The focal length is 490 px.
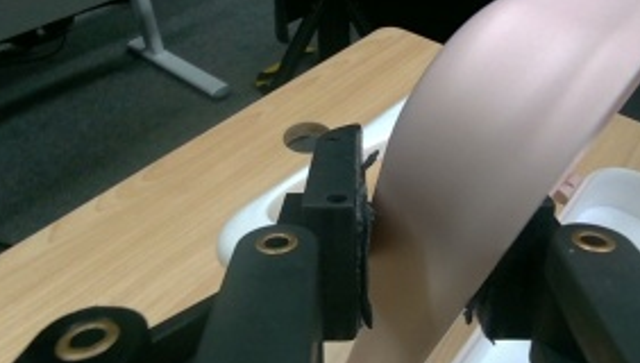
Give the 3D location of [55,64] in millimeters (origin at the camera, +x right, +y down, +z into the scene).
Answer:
(-950, -425, 1888)

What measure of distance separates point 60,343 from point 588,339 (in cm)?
6.6

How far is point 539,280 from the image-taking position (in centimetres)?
8.0

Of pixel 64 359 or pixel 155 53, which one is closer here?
pixel 64 359

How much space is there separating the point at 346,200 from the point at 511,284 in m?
0.033

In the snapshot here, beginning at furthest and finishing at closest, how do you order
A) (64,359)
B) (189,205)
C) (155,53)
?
(155,53) > (189,205) > (64,359)

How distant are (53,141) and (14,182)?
0.178m

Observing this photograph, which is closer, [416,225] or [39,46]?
[416,225]

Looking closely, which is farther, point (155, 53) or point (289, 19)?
point (155, 53)

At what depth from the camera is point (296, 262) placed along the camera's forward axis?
7.3 cm

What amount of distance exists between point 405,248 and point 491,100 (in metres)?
0.032

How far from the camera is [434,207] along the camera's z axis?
3.25 inches

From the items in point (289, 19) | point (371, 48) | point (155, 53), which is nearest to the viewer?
point (371, 48)

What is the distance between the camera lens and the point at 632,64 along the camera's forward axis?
0.066 metres

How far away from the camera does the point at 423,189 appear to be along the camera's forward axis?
8.4 cm

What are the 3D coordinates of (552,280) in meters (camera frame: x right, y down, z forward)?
(0.036, 0.015, 0.072)

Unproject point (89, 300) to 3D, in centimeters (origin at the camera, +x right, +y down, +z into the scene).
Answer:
(-16.6, 8.7, 37.8)

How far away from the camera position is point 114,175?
4.789 feet

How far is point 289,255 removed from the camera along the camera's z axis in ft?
0.245

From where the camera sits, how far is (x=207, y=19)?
6.942ft

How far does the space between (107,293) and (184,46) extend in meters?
1.727

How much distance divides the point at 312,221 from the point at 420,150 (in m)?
0.022

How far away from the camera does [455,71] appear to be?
0.257ft
